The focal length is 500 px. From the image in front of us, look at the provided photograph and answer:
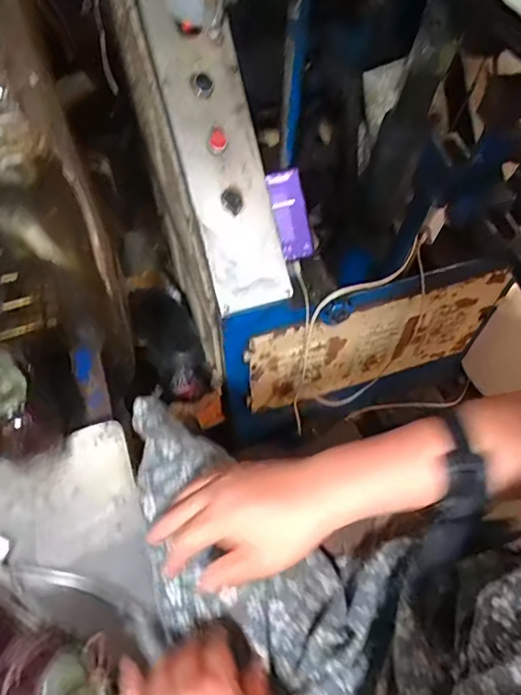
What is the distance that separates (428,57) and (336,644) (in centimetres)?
66.2

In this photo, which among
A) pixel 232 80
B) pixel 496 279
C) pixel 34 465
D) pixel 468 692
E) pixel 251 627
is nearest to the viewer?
pixel 468 692

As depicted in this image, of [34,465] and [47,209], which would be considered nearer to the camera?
[47,209]

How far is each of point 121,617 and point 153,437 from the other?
16.9cm

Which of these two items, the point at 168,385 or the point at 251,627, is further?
the point at 168,385

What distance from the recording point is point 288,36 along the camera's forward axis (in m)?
0.696

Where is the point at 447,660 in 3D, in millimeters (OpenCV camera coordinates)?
(132, 221, 350)

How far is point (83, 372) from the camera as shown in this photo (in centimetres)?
68.7

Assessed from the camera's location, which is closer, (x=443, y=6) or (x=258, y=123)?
(x=443, y=6)

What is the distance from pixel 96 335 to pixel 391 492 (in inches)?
19.73

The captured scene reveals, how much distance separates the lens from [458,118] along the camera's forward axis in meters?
0.818

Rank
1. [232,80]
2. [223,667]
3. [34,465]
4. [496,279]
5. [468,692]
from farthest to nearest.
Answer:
[496,279]
[232,80]
[34,465]
[223,667]
[468,692]

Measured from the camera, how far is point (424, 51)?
62.6cm

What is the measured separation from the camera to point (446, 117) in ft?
2.751

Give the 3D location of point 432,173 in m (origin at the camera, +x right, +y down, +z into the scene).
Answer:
(0.231, -0.234, 0.665)

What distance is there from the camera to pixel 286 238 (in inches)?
35.11

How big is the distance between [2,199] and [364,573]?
46.1 cm

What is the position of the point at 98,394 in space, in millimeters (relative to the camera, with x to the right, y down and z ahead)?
(-220, 64, 675)

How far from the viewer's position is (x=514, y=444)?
35.1 cm

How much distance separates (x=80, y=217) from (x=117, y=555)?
345 millimetres

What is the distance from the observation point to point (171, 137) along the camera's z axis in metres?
0.784

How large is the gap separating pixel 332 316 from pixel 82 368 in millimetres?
412

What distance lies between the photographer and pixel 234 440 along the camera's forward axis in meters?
1.377
